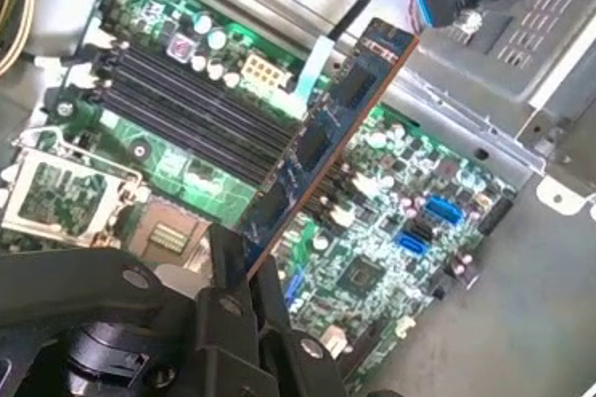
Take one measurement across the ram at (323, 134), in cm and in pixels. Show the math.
True size ≈ 5.7 cm
Endpoints: (248, 241), (399, 27)
Apparent size = sqrt((399 - 248)^2 + (241 - 27)^2) = 262 px
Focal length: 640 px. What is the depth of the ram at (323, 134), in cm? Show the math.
Distance from the camera = focal length * true size / apparent size = 640 * 5.7 / 262 = 13.9 cm
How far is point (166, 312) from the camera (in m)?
0.120
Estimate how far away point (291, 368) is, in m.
0.115
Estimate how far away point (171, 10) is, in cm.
30.4
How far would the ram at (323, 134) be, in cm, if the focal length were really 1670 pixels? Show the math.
Distance from the camera = focal length * true size / apparent size = 1670 * 5.7 / 262 = 36.3 cm
